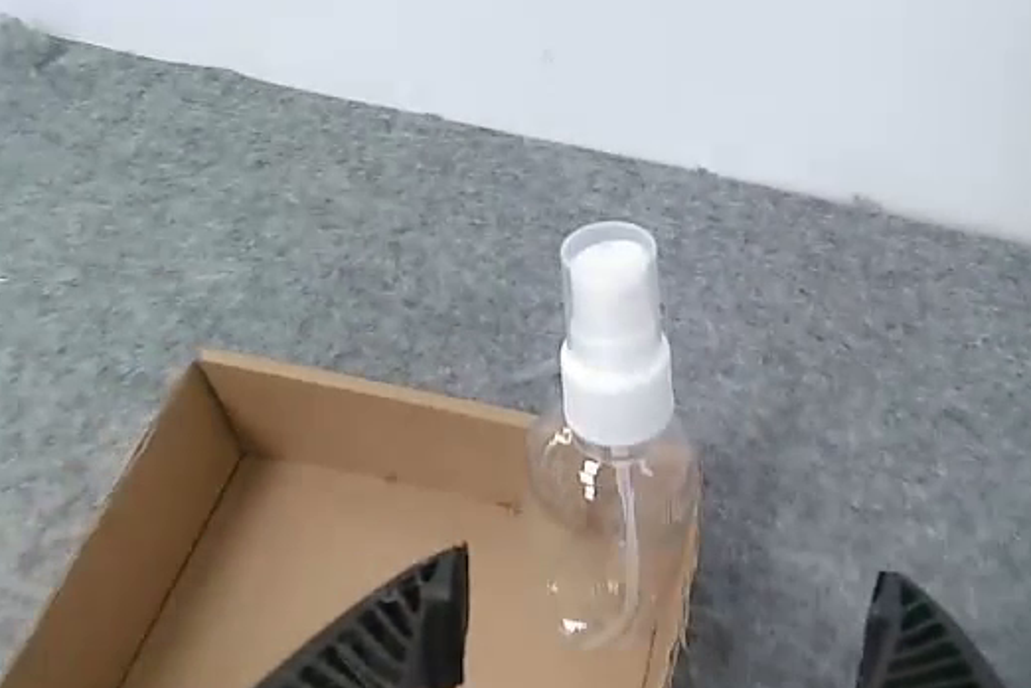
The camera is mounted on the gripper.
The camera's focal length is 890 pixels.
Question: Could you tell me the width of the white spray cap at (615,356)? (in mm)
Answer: 20mm

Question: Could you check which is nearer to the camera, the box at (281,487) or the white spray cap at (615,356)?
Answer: the white spray cap

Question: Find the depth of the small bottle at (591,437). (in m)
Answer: 0.188m

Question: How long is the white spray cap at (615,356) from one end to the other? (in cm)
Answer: 4.7cm

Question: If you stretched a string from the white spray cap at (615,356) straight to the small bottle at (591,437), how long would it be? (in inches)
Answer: 0.9in

